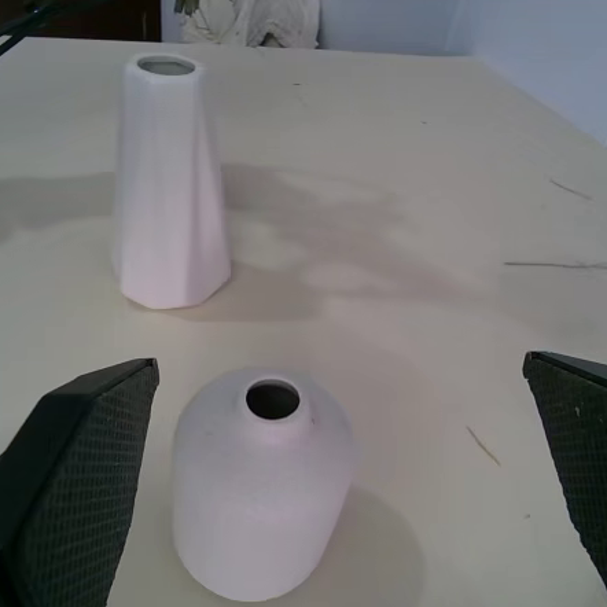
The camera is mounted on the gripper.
For the short vase, is its width over 10 centimetres? Reply YES or NO.
Answer:
NO
How far from the camera would you say the short vase is? Reply in plain English.
Answer:
The distance between the camera and the short vase comes out to 18.0 centimetres.
